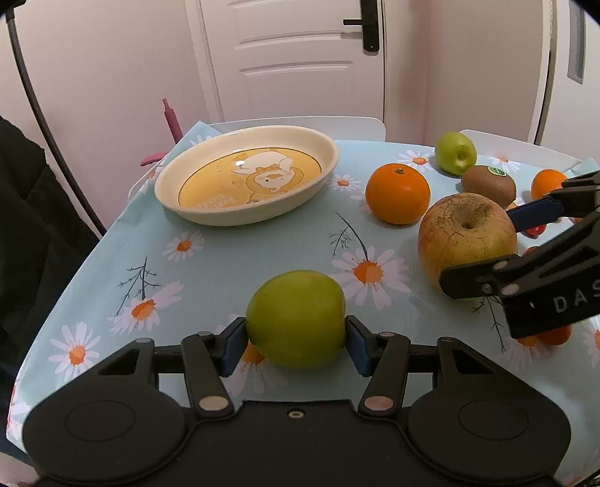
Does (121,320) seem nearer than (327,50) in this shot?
Yes

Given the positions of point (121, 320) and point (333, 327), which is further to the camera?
point (121, 320)

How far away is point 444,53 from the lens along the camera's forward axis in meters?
0.667

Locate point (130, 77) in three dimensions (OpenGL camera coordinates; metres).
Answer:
(-0.550, 0.602, -0.655)

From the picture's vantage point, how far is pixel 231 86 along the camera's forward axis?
1.084 m

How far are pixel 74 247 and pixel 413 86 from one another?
1.286 metres

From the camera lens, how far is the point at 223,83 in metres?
1.075

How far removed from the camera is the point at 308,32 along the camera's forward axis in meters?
0.862

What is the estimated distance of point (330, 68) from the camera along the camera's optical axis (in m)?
0.970

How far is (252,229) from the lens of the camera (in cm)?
25.0

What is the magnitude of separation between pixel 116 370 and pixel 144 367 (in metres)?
0.014

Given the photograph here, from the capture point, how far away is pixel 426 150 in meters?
0.334

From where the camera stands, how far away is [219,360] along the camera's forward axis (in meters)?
0.101

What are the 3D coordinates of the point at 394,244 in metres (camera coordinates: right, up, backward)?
(0.080, 0.013, -0.220)

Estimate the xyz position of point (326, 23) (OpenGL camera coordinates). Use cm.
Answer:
(11.8, 94.7, -82.0)

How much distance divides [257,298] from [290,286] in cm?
1.8

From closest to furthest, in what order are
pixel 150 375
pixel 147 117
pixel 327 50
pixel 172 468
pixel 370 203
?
pixel 172 468
pixel 150 375
pixel 370 203
pixel 147 117
pixel 327 50

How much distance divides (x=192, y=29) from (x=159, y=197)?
1194 mm

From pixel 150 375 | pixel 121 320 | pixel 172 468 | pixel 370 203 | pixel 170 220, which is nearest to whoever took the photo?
pixel 172 468

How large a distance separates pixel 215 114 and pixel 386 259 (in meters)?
1.293

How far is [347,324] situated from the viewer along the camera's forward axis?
133mm

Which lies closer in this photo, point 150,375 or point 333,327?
point 150,375

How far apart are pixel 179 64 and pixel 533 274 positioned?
1285 mm
